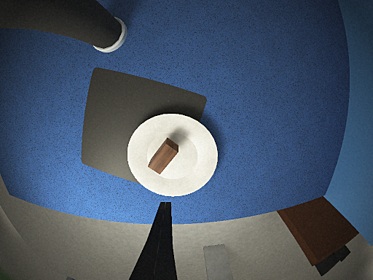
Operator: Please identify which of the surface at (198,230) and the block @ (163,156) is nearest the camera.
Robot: The block @ (163,156).
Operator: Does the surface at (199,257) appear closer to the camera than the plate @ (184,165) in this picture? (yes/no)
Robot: No.
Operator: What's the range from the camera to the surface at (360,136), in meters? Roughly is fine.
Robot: 0.31 m.
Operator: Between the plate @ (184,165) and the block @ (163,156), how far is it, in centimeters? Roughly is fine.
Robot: 8 cm.
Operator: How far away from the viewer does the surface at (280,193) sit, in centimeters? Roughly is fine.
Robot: 45 cm.
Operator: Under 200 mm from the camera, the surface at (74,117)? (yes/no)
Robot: No.
